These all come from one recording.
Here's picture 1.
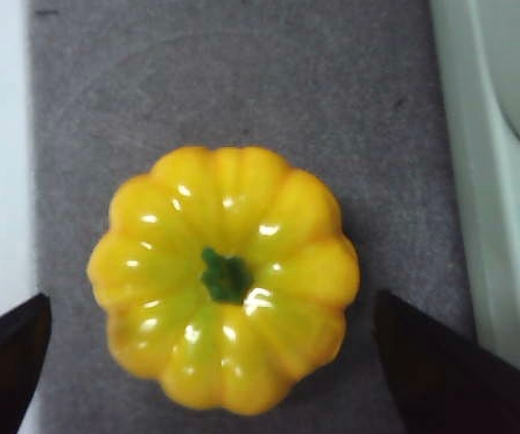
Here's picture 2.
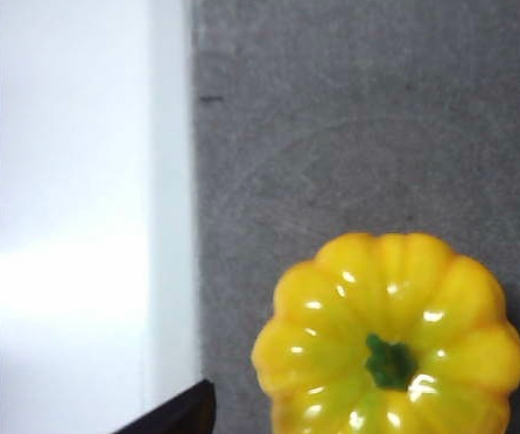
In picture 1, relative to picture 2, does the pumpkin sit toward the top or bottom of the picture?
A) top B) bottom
A

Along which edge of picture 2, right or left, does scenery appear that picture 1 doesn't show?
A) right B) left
B

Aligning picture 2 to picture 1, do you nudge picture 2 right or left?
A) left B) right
A

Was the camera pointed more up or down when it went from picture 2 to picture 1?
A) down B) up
A

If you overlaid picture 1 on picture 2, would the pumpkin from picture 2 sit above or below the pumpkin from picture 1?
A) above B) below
B

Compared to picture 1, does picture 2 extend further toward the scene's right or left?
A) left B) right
A

